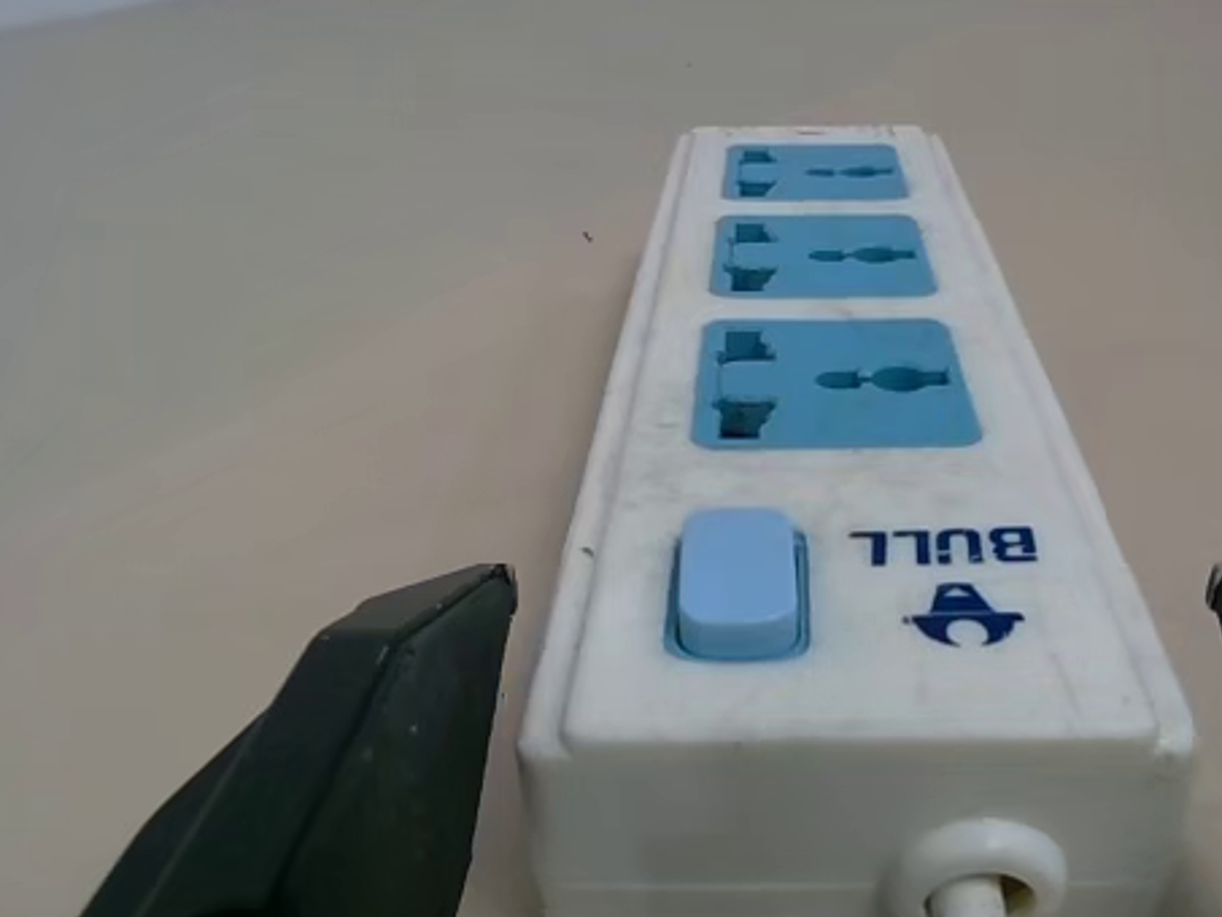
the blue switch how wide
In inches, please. The breadth of the blue switch is about 0.5 inches.
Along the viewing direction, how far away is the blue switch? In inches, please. In camera coordinates, the blue switch has a depth of 3.7 inches.
